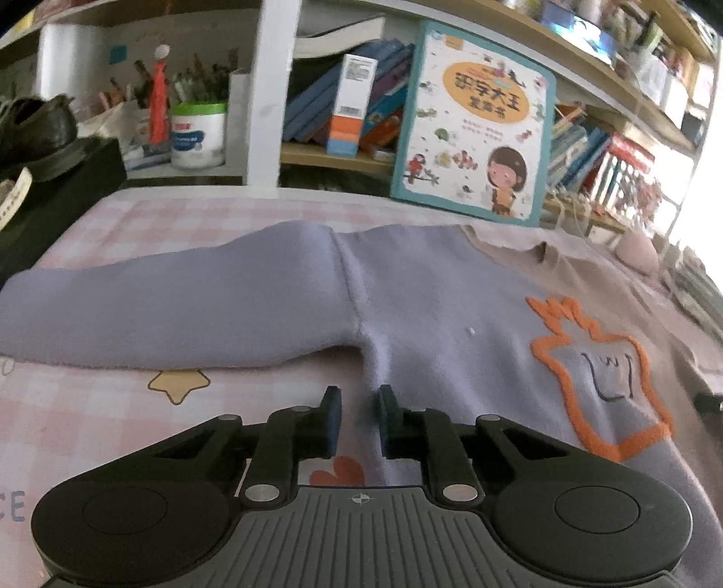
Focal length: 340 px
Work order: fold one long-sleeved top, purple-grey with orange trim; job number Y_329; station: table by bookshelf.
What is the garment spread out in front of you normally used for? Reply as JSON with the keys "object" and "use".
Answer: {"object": "long-sleeved top", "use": "worn on the upper body as clothing"}
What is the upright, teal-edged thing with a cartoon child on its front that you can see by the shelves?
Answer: It is a children's book with Chinese writing on its cover.
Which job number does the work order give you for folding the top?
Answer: The job number is Y_329.
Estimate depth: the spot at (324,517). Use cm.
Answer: 5.3 centimetres.
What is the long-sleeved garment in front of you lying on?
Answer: A pink and white checked tablecloth
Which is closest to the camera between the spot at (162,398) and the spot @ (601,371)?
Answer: The spot at (162,398).
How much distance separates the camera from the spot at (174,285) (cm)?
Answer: 22.1 centimetres.
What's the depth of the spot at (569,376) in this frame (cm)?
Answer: 20.1 centimetres.
